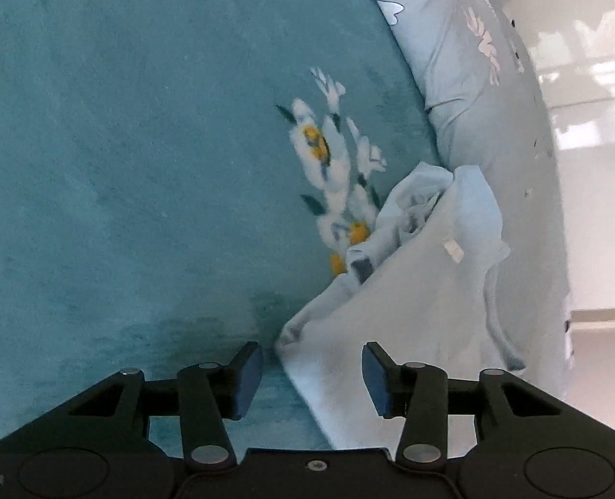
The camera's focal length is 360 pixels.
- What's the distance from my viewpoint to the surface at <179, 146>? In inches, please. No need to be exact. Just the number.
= 6
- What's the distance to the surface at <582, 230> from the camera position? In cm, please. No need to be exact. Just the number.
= 130
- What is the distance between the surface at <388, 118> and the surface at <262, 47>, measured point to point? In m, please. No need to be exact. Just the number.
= 0.13
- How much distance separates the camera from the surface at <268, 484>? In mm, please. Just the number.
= 51
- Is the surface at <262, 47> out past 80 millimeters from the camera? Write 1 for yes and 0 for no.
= 1
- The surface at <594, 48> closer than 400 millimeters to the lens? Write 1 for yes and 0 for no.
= 0
